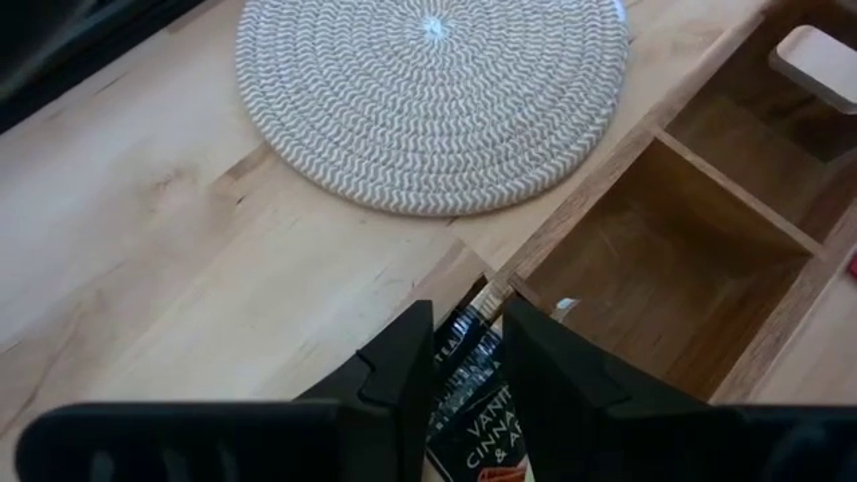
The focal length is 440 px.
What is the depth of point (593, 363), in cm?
7.1
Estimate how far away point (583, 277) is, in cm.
18.0
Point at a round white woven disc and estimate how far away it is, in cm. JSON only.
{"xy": [433, 102], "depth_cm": 20.6}
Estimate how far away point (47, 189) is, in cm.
20.0
